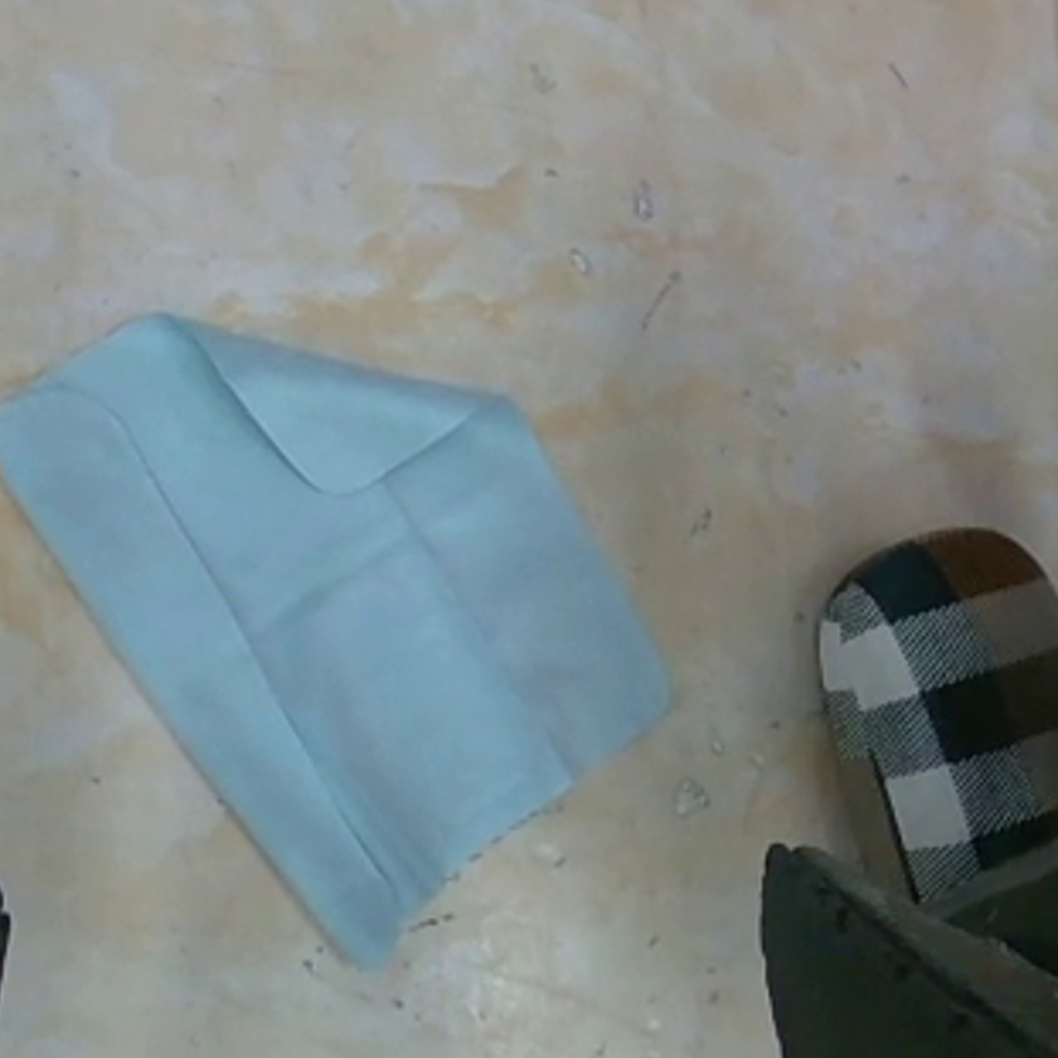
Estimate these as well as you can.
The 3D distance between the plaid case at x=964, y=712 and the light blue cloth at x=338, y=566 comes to 5.5 inches.
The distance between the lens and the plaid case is 11.3 inches.
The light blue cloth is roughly 4.1 inches across.
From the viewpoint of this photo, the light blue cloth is 11.4 inches away.
